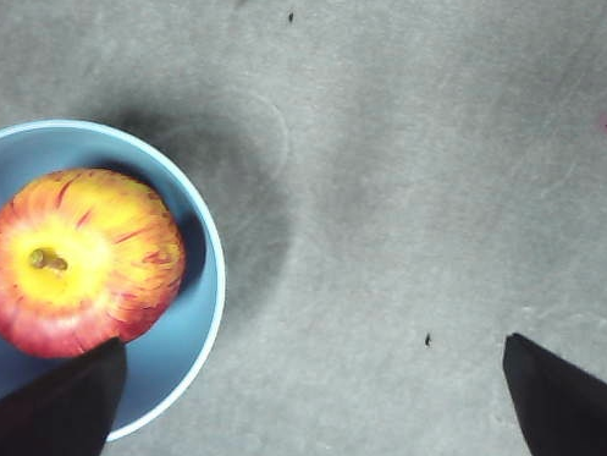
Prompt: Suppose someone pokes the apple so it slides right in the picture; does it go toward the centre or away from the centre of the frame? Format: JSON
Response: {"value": "toward the centre"}

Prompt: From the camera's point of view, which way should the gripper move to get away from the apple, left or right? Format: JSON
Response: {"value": "right"}

